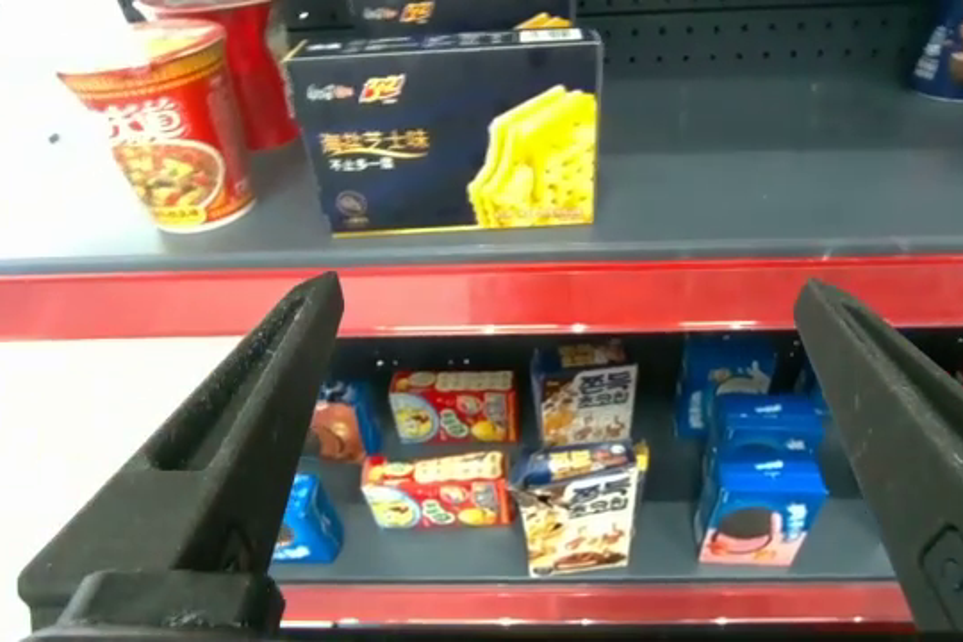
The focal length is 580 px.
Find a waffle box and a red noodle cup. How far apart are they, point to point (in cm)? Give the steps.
Waffle box: at (448, 118), depth ≈ 30.6 cm
Red noodle cup: at (163, 97), depth ≈ 31.1 cm
Gap across the image ≈ 15.7 cm
Depth gap = 31.1 - 30.6 = 0.5 cm
Straight-line distance = sqrt(gap across the image^2 + depth gap^2) = sqrt(15.7^2 + 0.5^2) = 15.7 cm
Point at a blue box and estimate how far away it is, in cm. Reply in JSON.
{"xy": [311, 537], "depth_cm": 59.9}
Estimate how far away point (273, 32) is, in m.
0.408
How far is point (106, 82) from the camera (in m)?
0.298
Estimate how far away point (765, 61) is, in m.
0.522
